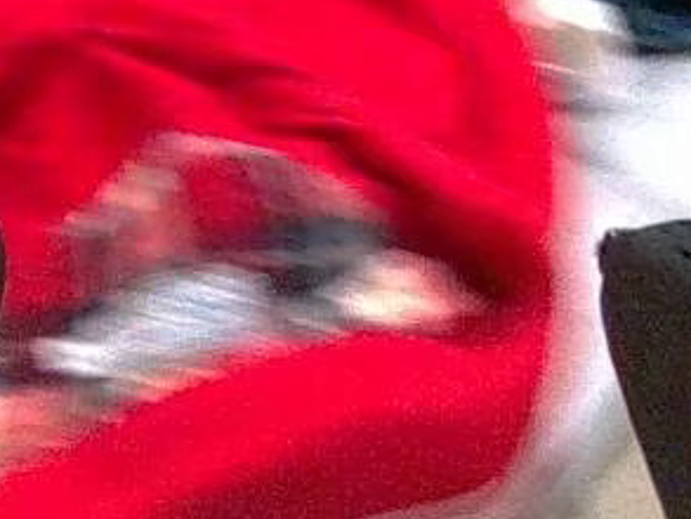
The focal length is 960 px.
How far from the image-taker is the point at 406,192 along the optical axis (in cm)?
28.6

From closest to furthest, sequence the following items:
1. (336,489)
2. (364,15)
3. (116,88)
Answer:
(336,489)
(116,88)
(364,15)

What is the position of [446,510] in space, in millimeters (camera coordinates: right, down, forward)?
(24, 61, 245)

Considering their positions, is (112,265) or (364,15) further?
(364,15)

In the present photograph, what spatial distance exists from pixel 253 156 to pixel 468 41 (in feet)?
0.55

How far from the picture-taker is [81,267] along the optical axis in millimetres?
270

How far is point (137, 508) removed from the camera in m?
0.23

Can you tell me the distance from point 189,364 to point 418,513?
2.61 inches

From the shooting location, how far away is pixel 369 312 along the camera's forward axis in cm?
25.9

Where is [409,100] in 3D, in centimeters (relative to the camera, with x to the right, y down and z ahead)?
(2.4, -6.0, 36.9)

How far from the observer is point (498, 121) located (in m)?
0.39

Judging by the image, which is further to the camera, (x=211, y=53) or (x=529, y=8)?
(x=529, y=8)

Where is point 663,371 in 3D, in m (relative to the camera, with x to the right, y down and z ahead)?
(0.028, 0.010, 0.092)

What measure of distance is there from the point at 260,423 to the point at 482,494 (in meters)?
0.06

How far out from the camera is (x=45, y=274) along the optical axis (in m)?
0.27

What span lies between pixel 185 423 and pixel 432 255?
0.295ft

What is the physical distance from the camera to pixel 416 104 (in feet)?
1.21

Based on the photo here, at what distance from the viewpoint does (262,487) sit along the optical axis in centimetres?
23.1

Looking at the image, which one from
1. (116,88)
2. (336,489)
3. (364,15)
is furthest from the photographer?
(364,15)

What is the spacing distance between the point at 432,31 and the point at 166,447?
235 millimetres

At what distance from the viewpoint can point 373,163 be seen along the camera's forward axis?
11.48 inches

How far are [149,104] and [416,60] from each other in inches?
5.57

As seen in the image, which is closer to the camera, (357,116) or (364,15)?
(357,116)
